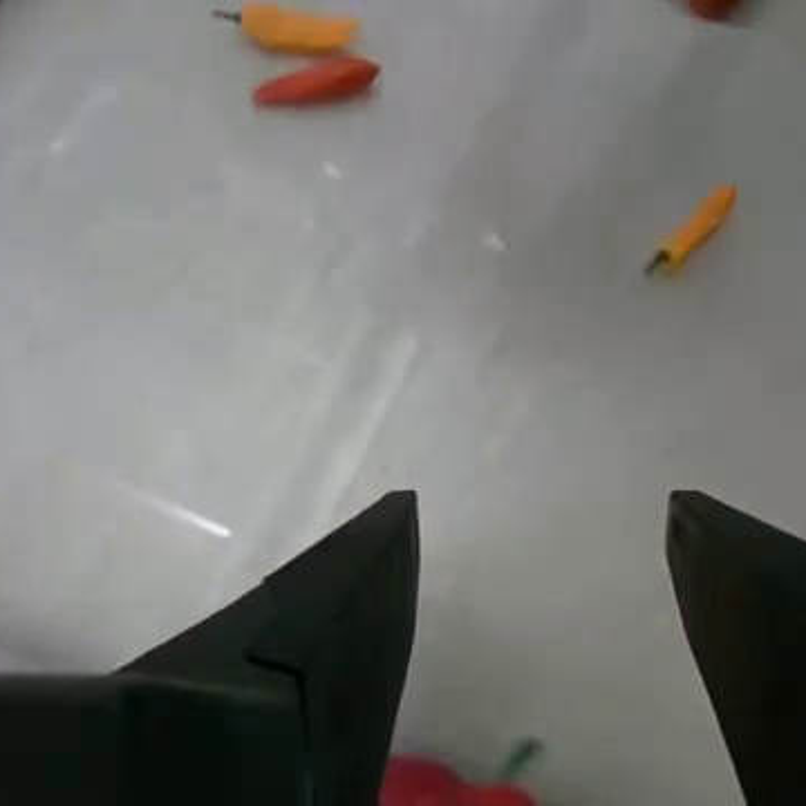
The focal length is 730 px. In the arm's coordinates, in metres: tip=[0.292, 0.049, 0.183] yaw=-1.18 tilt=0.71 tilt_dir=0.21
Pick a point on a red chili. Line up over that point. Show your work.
Red chili: at (336, 77)
Going straight down, the gripper lands at: (435, 619)
Offset right in the image: about -0.053 m
Offset up in the image: about 0.241 m
Image right, in the arm's axes = (cos(yaw), sin(yaw)) = (cos(-1.18), sin(-1.18)) = (0.381, -0.925)
Image up, in the arm's axes = (-sin(yaw), cos(yaw)) = (0.925, 0.381)
Move = offset right * image right + offset up * image up = -0.053 * (0.381, -0.925) + 0.241 * (0.925, 0.381) = (0.203, 0.141) m
Target = tip + move = (0.292, 0.049) + (0.203, 0.141) = (0.495, 0.190) m
Length of the move = sqrt(0.203^2 + 0.141^2) = 0.247 m
Lined up already (within 0.02 m)? 0.247 >= 0.02, so no
